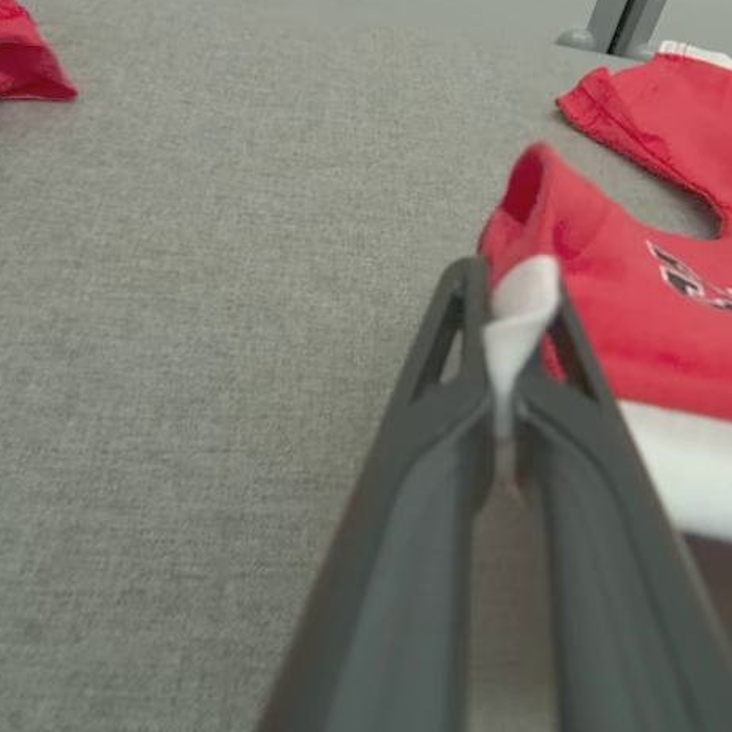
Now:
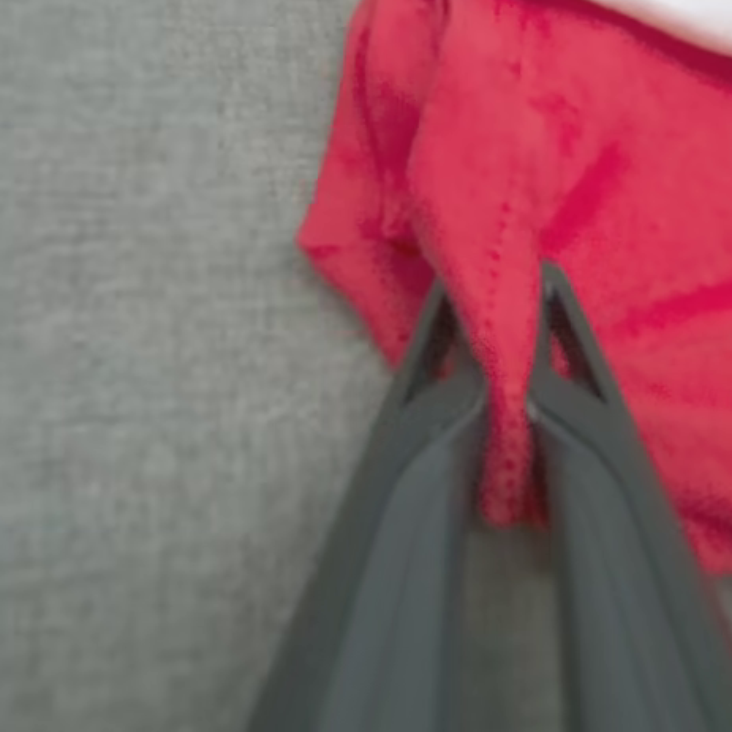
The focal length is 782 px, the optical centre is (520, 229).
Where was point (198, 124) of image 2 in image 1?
[477, 158]
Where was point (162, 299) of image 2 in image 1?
[472, 203]
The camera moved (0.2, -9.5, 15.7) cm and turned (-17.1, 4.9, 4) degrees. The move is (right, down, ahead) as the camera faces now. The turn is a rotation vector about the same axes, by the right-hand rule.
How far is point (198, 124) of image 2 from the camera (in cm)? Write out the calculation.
Match in image 1: (477, 158)
Lens distortion: small
With the camera's turn undone = (477, 158) rotated by (17.1, -4.9, -4) degrees = (389, -87)
Shift in y = -87 - 124 = -211 px
Pixels from centre = -87 - 229 = -316 px
Depth = (focal length × move down - pixels from centre × move ahead) / shift = (782 × (-9.5) - (-316) × 15.7) / (-211) = (-7429 - (-4961.2)) / (-211) = -2467.8 / (-211) = 11.7 cm
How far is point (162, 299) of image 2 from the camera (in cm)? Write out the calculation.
Match in image 1: (472, 203)
Lens distortion: small
With the camera's turn undone = (472, 203) rotated by (17.1, -4.9, -4) degrees = (389, -35)
Shift in y = -35 - 299 = -334 px
Pixels from centre = -35 - 229 = -264 px
Depth = (focal length × move down - pixels from centre × move ahead) / shift = (782 × (-9.5) - (-264) × 15.7) / (-334) = (-7429 - (-4144.8)) / (-334) = -3284.2 / (-334) = 9.8 cm
